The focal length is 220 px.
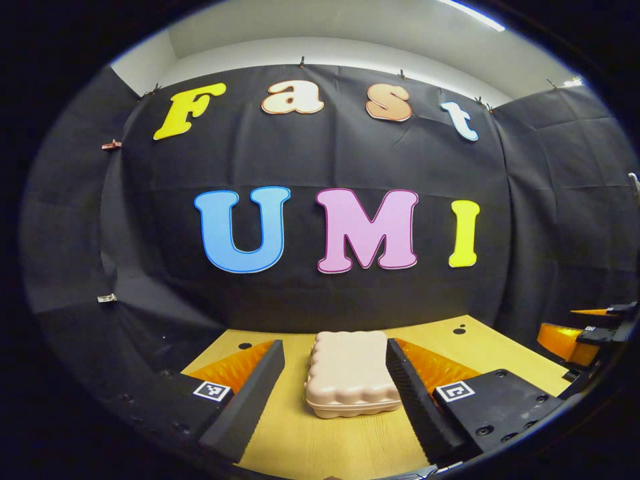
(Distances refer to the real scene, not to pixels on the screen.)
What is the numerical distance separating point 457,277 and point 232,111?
3.908ft

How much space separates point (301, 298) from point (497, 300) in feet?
3.16

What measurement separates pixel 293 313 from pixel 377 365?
0.46 meters

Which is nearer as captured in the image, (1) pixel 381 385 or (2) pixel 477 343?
(1) pixel 381 385

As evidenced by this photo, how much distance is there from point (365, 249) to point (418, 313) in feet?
1.34

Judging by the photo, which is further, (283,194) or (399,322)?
(399,322)

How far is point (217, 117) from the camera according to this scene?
2.131 feet

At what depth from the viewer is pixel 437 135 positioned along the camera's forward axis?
27.81 inches

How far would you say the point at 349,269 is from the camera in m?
0.73

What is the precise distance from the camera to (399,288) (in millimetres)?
754

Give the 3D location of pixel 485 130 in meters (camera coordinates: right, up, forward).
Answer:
(0.821, 0.658, 0.716)

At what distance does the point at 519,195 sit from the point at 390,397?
1.11 m

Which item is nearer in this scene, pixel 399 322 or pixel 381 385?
pixel 381 385

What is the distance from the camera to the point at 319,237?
712mm

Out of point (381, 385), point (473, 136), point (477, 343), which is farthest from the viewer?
point (473, 136)

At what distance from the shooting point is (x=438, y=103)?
70.0 cm

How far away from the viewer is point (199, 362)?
543mm

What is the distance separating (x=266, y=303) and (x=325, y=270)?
10.94 inches

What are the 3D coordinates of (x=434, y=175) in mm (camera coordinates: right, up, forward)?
(433, 290, 714)

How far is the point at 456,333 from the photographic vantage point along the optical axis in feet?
2.23

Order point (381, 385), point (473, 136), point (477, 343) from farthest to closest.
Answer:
point (473, 136)
point (477, 343)
point (381, 385)

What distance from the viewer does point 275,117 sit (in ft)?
2.21

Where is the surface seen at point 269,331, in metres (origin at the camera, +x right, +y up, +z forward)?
(-0.228, -0.439, 0.838)
